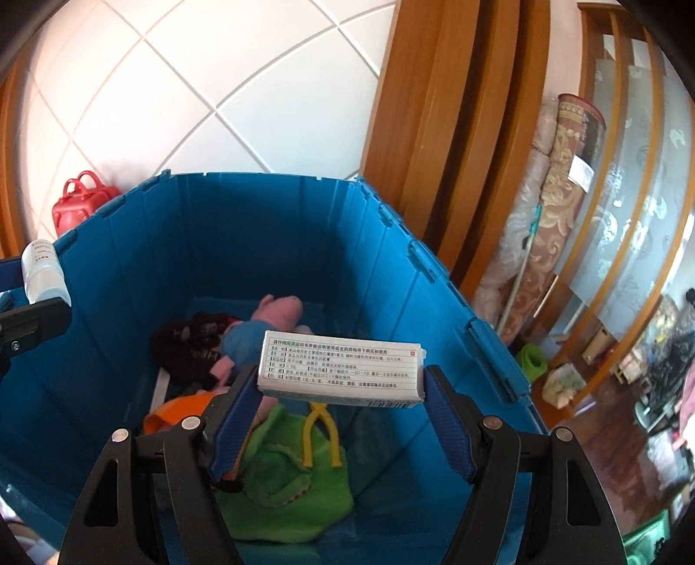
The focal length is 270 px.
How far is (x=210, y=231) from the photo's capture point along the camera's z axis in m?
0.498

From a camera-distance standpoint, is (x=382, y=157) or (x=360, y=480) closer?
(x=360, y=480)

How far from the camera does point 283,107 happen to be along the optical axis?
0.585 metres

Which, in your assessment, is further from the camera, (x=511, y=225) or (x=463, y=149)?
(x=511, y=225)

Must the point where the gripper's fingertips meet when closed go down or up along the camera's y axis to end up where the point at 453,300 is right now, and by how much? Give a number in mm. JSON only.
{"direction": "up", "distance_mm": 34}

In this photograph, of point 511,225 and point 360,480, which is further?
point 511,225

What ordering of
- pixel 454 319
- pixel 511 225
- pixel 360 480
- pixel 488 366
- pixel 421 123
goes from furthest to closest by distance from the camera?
pixel 511 225 → pixel 421 123 → pixel 360 480 → pixel 454 319 → pixel 488 366

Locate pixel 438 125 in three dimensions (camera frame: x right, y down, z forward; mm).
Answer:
(238, -424, 539)

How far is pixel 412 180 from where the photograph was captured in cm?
64.1

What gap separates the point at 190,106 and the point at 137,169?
25.9 cm

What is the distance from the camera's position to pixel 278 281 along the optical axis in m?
0.586

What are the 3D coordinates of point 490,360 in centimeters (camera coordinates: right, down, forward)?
(9.0, 3.9, 14.2)

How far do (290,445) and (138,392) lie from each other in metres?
0.243

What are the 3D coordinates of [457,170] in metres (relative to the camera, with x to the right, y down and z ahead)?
(0.318, -0.349, 0.637)

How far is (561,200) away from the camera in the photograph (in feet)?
2.102

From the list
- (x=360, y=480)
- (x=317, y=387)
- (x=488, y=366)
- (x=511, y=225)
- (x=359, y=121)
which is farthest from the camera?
(x=511, y=225)

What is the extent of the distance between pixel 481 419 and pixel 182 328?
45.1cm

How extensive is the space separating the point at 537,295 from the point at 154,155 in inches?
55.33

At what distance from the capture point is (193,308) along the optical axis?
1.767 ft

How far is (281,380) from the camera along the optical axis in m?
0.104

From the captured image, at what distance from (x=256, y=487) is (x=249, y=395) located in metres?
0.269

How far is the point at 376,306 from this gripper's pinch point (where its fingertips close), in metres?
0.195

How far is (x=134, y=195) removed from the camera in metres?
0.294

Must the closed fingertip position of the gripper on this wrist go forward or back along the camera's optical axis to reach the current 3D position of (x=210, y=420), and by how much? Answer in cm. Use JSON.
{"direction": "back", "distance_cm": 5.4}

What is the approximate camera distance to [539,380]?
863 mm

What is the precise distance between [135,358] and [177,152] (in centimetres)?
61.6

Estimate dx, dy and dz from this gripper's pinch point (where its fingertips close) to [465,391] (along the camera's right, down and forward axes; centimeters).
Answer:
(7.9, 2.5, 2.5)
